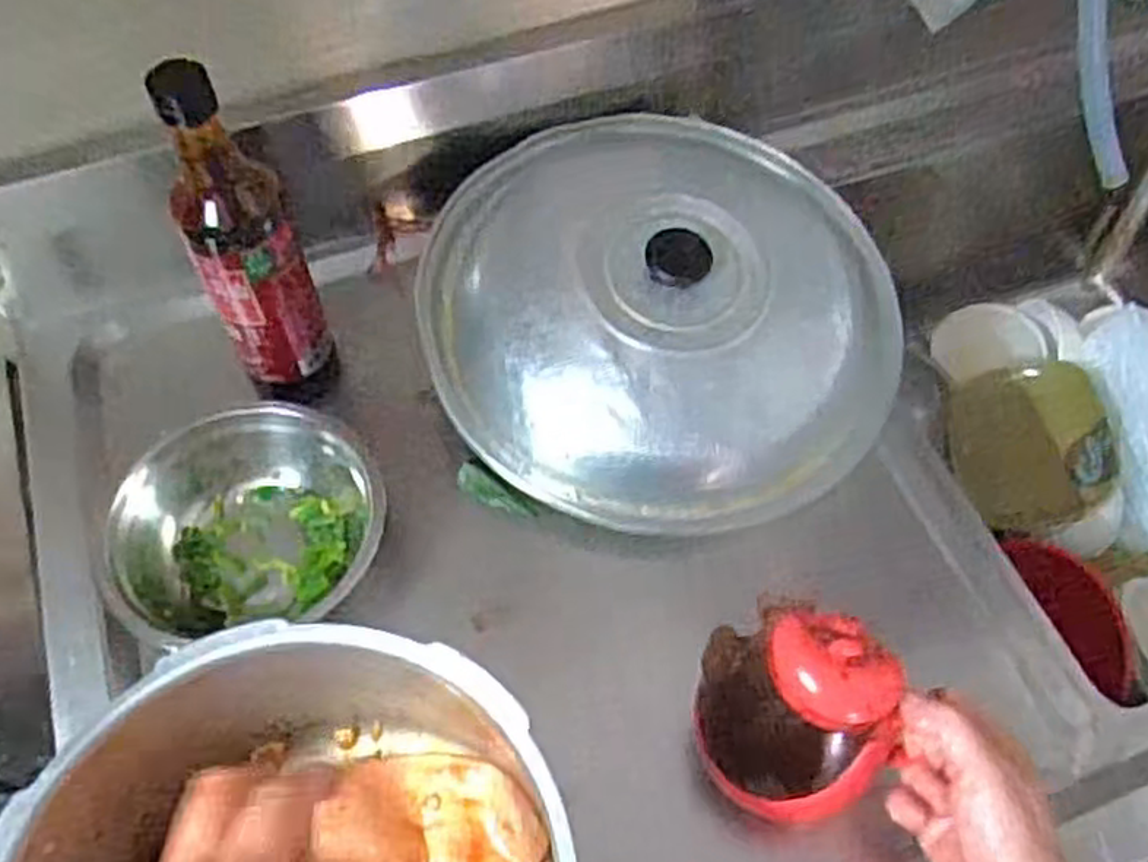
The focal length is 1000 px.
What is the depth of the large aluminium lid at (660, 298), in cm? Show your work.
Opposite edges: (416, 323), (902, 323)
Real size: about 34.0 cm
Apparent size = 902 - 416 = 486 px
Depth = focal length * real size / apparent size = 1000 * 34.0 / 486 = 70.0 cm
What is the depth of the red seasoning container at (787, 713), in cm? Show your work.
Opposite edges: (799, 601), (799, 824)
Real size: about 11.4 cm
Apparent size = 824 - 601 = 223 px
Depth = focal length * real size / apparent size = 1000 * 11.4 / 223 = 51.1 cm
